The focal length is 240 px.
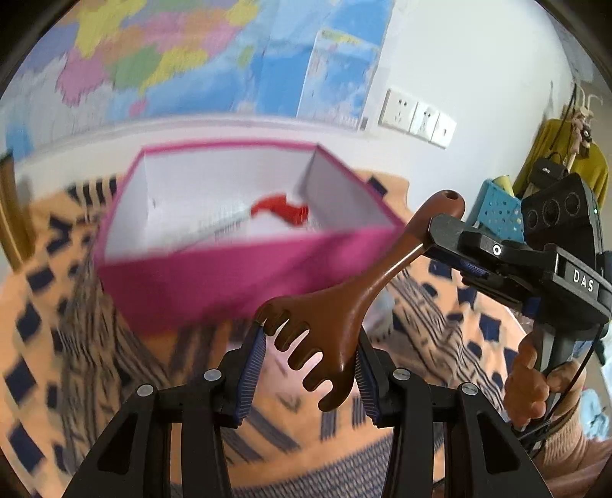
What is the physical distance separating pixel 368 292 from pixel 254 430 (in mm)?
148

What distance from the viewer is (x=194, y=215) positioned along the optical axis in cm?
32.2

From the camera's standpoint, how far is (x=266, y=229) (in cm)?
33.7

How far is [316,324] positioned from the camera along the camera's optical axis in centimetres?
10.7

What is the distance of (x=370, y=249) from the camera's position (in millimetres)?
226

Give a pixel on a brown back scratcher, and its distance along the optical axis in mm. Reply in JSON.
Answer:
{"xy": [336, 307], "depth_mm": 108}

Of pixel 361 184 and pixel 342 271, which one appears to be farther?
pixel 361 184

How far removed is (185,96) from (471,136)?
0.717 meters

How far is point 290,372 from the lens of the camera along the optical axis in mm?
173

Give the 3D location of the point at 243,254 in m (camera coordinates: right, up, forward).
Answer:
(-0.045, 0.011, 0.163)

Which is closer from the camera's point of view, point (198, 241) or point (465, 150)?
point (198, 241)

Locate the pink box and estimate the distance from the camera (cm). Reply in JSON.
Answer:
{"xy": [237, 276], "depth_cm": 17.9}

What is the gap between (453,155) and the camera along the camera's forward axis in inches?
20.51

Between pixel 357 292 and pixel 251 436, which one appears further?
pixel 251 436

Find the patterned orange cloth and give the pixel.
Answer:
[76, 345]

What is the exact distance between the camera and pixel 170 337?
7.70 inches

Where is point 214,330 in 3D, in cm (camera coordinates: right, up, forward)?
(-9.1, -6.0, 21.4)

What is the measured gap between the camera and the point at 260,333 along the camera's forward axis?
0.108 meters

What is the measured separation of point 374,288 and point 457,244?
46mm

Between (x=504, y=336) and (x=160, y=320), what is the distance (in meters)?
0.483
